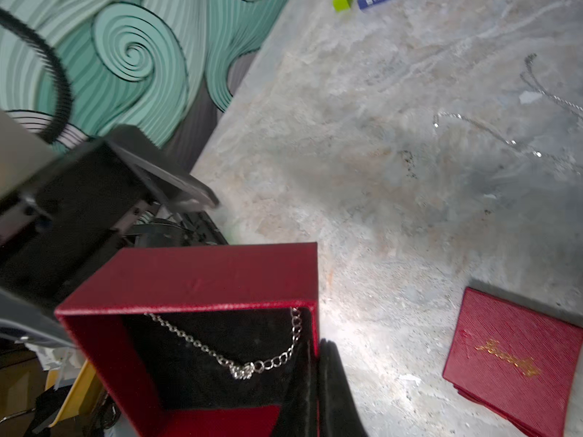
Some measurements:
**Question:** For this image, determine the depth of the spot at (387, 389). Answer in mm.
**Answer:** 264 mm, roughly.

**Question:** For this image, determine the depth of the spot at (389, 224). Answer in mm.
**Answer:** 304 mm, roughly.

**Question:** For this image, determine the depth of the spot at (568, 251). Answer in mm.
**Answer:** 199 mm, roughly.

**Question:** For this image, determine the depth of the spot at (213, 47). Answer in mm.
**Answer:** 594 mm, roughly.

